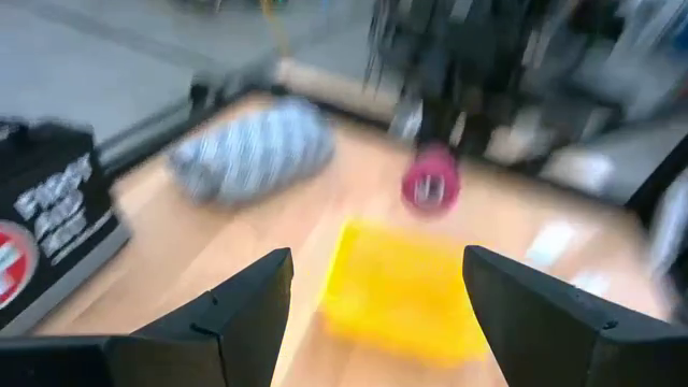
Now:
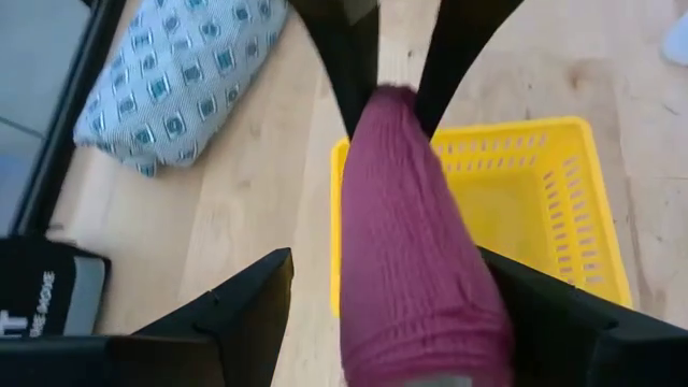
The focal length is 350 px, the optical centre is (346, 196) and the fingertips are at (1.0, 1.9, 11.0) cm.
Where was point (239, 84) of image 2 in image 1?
[284, 180]
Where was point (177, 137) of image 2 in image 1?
[240, 182]
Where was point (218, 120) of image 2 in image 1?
[264, 190]
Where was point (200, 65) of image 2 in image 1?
[276, 151]
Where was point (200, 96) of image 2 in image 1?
[266, 168]
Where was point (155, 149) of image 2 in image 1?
[222, 182]
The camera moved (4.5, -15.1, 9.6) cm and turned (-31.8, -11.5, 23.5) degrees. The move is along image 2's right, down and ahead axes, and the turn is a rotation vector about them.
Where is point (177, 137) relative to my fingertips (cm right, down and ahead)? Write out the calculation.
Same point in image 1: (240, 182)
Lens distortion: small
Without the rotation = (240, 182) rotated by (31.8, 11.5, -23.5) degrees = (263, 10)
Disparity in y = 10 - 137 = -127 px
Pixels from centre = 10 - 196 = -186 px
Depth = (focal length * move down - pixels from centre * move ahead) / disparity = (350 * (-15.1) - (-186) * 9.6) / (-127) = (-5285 - (-1785.6)) / (-127) = -3499.4 / (-127) = 27.6 cm
Right of the camera = (x - centre x) * depth / focal length = (177 - 346) * 27.6 / 350 = -13.3 cm
Down from the camera = (y - centre y) * depth / focal length = (137 - 196) * 27.6 / 350 = -4.7 cm
Offset = (right, down, depth) - fingertips = (-13.3, -4.7, 27.6) - (1.0, 1.9, 11.0) = (-14.3, -6.6, 16.6) cm
Between the fingers? no
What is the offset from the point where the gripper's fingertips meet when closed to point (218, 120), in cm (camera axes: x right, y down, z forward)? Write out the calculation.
Same point in image 1: (264, 190)
Lens distortion: small
Without the rotation = (264, 190) rotated by (31.8, 11.5, -23.5) degrees = (290, 6)
Disparity in y = 6 - 120 = -114 px
Pixels from centre = 6 - 196 = -190 px
Depth = (focal length * move down - pixels from centre * move ahead) / disparity = (350 * (-15.1) - (-190) * 9.6) / (-114) = (-5285 - (-1824)) / (-114) = -3461 / (-114) = 30.4 cm
Right of the camera = (x - centre x) * depth / focal length = (218 - 346) * 30.4 / 350 = -11.1 cm
Down from the camera = (y - centre y) * depth / focal length = (120 - 196) * 30.4 / 350 = -6.6 cm
Offset = (right, down, depth) - fingertips = (-11.1, -6.6, 30.4) - (1.0, 1.9, 11.0) = (-12.1, -8.5, 19.4) cm
Between the fingers? no
